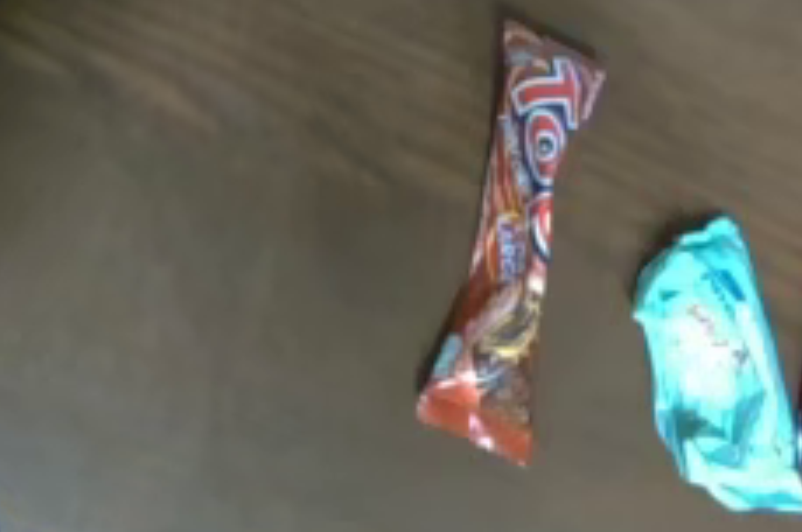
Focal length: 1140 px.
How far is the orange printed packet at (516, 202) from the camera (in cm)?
47.5
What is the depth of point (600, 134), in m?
0.513
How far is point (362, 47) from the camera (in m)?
0.494
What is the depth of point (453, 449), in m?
0.452
